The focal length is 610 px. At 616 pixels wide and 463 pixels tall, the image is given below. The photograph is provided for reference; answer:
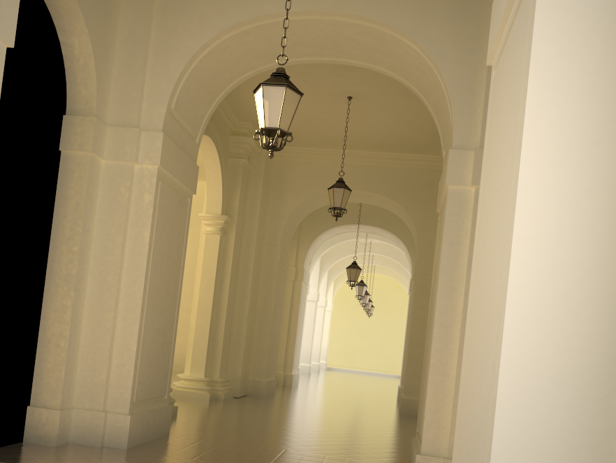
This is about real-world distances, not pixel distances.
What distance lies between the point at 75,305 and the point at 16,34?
9.92 feet

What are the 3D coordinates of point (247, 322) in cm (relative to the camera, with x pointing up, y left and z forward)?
(-226, 151, 1505)

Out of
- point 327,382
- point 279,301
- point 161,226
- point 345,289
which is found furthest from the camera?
point 345,289

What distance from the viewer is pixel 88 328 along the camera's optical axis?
24.7ft

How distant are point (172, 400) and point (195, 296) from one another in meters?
4.21

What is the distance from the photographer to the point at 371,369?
4058 cm

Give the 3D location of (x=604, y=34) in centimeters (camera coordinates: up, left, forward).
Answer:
(85, -130, 286)

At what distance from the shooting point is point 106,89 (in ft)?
26.1

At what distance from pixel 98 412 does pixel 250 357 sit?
8490mm

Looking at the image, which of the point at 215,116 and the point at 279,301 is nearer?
the point at 215,116

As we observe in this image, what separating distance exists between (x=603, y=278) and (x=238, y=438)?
730cm

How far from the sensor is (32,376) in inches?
282

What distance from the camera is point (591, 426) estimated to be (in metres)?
2.54

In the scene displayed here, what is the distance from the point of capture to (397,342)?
136ft

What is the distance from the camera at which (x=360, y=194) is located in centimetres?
1663

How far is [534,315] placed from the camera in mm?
2661

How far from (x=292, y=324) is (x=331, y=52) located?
41.4 feet

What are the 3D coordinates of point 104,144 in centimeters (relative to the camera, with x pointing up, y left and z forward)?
(108, 256, 788)

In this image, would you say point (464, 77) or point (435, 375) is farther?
point (464, 77)

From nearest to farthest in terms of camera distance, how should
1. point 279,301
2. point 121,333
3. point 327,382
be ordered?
point 121,333, point 279,301, point 327,382

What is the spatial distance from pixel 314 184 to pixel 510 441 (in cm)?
1405

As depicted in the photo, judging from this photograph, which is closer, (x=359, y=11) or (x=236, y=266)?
(x=359, y=11)

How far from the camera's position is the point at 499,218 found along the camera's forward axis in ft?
10.4
